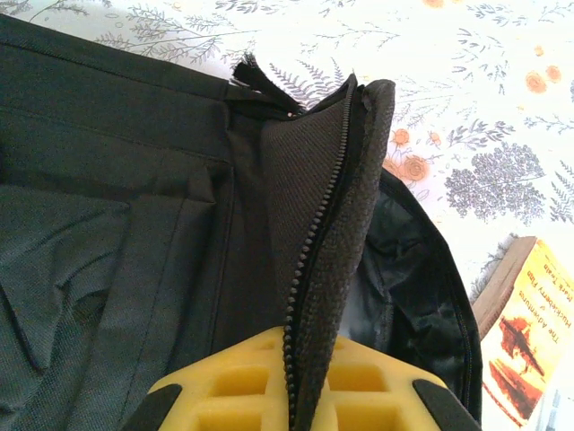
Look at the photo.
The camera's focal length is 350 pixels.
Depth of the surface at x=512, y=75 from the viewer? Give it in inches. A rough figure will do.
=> About 18 inches
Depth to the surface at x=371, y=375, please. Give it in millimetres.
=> About 72 millimetres
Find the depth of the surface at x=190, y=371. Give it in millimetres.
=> About 68 millimetres
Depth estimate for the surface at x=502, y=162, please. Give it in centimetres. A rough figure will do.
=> About 42 centimetres
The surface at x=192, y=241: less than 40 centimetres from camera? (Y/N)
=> Y
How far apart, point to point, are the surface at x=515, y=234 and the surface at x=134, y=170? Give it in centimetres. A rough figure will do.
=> About 41 centimetres
